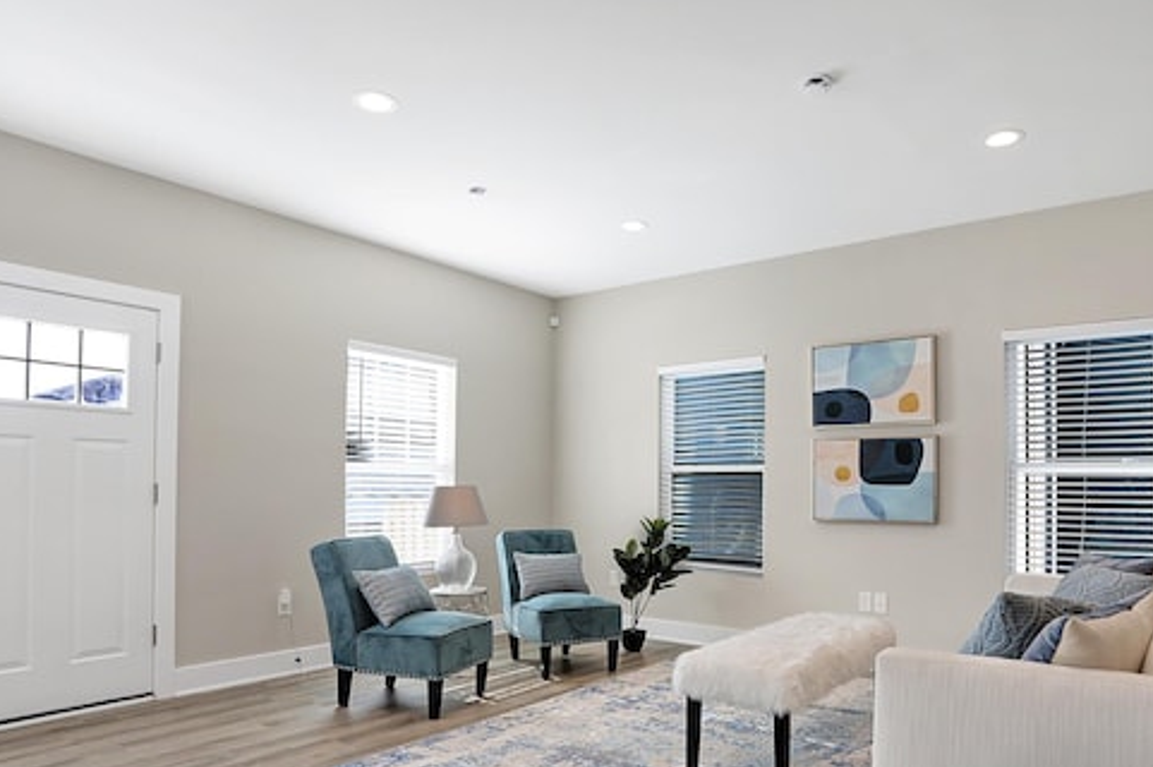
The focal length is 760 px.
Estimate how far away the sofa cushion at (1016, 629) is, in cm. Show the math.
Opposite edges: (960, 651), (1087, 608)
Real size ≈ 38.9 cm
Size in the image = √((1087 − 960)² + (651 − 608)²) = 134 px
Depth = focal length × real size ÷ size in the image = 760 × 38.9 ÷ 134 = 220.6 cm
